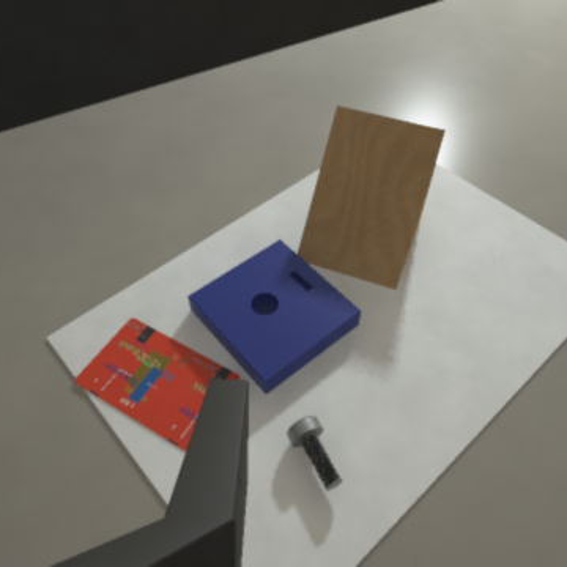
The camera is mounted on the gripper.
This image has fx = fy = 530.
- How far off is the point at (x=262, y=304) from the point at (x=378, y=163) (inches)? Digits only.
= 4.8
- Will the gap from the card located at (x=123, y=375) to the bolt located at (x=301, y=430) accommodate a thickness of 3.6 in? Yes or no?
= no
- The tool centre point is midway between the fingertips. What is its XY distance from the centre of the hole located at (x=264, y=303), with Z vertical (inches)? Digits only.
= 6.4
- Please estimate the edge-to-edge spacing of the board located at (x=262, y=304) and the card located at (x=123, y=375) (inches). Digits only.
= 0.2
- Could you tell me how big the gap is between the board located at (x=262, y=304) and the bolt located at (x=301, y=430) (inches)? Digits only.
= 1.1
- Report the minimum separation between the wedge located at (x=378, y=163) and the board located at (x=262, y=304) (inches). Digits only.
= 0.2
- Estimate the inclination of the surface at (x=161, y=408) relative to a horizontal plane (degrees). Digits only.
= 0
